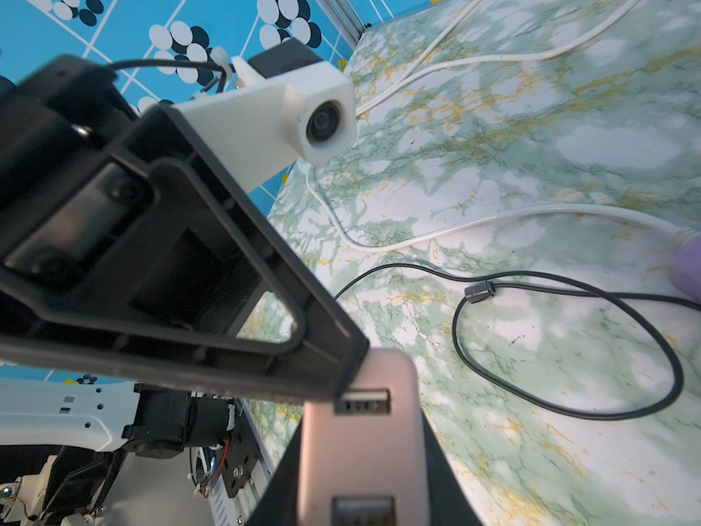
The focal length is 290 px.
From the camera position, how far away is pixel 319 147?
0.140 metres

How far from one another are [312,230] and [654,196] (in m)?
0.408

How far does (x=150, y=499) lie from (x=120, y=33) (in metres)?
0.768

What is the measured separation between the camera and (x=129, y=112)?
3.27 inches

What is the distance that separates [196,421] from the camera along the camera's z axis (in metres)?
0.415

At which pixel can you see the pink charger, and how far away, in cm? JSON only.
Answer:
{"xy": [362, 455], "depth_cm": 5.9}

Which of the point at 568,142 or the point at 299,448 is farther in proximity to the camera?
the point at 568,142

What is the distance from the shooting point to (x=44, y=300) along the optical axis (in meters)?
0.059

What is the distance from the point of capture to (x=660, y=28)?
0.851ft

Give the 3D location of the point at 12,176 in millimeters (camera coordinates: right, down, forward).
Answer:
(-76, -18, 65)

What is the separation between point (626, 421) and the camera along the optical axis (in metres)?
0.192

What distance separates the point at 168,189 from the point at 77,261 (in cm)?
2.5

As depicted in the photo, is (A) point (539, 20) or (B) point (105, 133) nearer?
(B) point (105, 133)

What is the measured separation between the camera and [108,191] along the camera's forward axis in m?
0.069

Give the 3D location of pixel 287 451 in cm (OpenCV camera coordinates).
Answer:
(-1.5, 4.2, 7.1)

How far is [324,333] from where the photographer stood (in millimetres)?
66

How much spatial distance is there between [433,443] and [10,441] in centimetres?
44.5

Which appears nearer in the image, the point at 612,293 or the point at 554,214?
the point at 612,293
